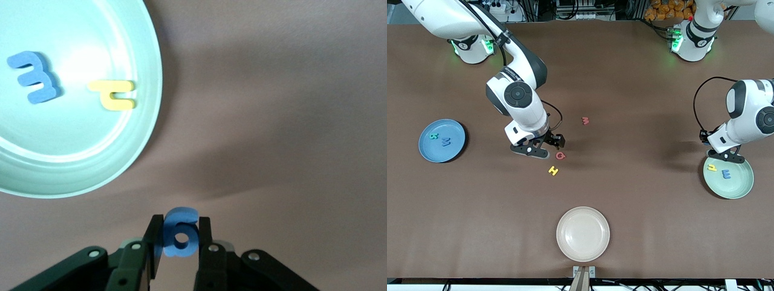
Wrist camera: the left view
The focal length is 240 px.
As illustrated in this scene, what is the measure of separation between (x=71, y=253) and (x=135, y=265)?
7.50 inches

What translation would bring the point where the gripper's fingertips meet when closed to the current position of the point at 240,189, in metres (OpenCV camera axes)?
(0.054, -0.021, 0.064)

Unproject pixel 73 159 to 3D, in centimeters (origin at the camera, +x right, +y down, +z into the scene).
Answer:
(-10.8, 1.0, 20.7)

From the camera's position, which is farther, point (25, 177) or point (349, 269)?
point (349, 269)

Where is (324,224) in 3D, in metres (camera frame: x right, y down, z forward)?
(0.137, 0.081, 0.246)

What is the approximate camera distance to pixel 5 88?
7.37 inches

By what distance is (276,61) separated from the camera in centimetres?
19.0

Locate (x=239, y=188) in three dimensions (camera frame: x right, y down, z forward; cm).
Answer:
(4.3, 3.9, 22.8)

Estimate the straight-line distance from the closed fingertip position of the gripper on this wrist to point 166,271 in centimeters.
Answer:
12.6

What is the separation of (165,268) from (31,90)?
0.218m

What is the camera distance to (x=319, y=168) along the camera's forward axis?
22.3 centimetres

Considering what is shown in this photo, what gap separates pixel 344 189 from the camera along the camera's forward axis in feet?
0.762

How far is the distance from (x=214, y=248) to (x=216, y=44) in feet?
0.485

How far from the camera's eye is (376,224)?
24.8 cm

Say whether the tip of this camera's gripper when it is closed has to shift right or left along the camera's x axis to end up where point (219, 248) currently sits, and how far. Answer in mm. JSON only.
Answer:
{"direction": "right", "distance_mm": 22}

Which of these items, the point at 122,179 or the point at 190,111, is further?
the point at 122,179

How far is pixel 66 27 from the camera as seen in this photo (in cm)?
17.4

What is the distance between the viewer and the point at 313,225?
0.807 ft

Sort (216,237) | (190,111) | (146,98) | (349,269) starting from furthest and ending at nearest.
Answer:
(349,269)
(216,237)
(190,111)
(146,98)

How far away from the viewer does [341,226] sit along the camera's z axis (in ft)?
0.812

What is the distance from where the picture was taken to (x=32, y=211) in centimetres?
23.1

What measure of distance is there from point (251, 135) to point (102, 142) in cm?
13.1

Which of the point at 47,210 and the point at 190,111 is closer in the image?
the point at 190,111

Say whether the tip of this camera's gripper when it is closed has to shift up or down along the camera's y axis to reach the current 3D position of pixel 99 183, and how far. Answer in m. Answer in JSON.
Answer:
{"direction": "up", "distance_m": 0.034}

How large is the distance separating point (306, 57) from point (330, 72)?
25mm

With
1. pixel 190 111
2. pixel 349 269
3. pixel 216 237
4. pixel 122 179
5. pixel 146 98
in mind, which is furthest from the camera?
pixel 349 269

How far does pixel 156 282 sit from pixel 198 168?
0.151 metres
